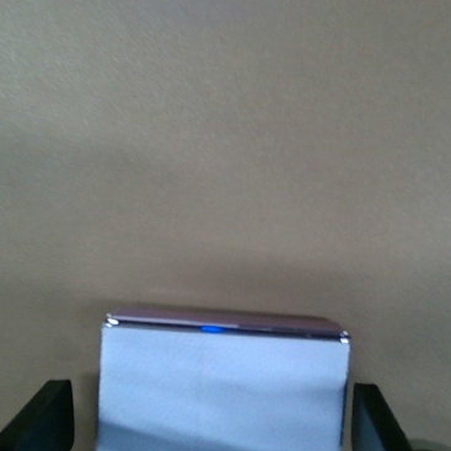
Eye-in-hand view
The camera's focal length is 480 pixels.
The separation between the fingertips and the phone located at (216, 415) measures 2.1 centimeters.
